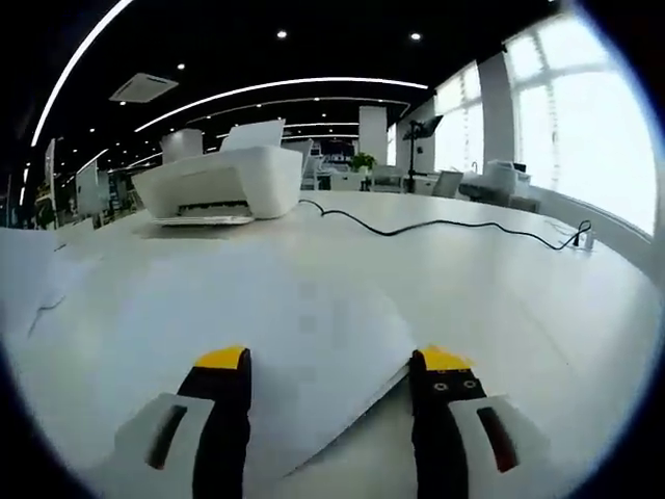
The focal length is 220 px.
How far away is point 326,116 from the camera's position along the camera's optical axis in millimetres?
5292

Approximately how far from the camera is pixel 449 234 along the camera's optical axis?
36.2cm

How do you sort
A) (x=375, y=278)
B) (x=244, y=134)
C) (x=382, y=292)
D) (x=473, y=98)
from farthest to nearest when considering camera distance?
(x=473, y=98), (x=244, y=134), (x=375, y=278), (x=382, y=292)

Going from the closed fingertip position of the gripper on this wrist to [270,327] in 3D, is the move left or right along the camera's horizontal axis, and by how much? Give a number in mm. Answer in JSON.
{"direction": "left", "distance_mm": 52}

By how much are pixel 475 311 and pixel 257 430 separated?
0.180 meters

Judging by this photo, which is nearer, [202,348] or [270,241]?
[202,348]

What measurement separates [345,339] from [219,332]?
8.5 cm

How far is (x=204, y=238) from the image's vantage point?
337 millimetres

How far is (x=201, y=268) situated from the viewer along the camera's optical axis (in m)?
0.228

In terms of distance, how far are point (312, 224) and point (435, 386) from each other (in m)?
0.368

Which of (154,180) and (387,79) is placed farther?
(387,79)

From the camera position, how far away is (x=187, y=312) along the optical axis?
145 millimetres

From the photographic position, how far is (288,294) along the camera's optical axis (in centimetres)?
17.8

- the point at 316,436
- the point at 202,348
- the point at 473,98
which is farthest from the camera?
the point at 473,98

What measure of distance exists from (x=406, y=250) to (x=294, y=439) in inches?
10.42

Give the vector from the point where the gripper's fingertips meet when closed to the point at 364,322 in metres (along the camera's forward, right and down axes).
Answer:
(0.017, 0.011, -0.007)

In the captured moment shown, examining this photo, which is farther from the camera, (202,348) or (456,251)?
(456,251)

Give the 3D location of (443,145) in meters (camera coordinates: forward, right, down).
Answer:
(3.284, 2.048, -1.987)

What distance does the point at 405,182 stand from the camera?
113.70 inches

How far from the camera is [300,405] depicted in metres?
0.084

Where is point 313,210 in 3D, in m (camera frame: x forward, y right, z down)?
(0.532, -0.045, -0.105)

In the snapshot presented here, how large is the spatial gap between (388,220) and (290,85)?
16.019 ft

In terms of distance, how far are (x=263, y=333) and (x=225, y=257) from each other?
0.169 metres

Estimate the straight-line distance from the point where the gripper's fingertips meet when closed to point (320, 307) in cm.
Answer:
4.1

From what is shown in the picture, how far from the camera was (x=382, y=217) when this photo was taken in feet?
1.546

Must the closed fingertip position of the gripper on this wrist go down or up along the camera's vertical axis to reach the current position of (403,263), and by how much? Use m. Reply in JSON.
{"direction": "up", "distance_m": 0.043}

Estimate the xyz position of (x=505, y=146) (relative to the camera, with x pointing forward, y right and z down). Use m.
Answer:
(1.630, 1.933, -1.192)
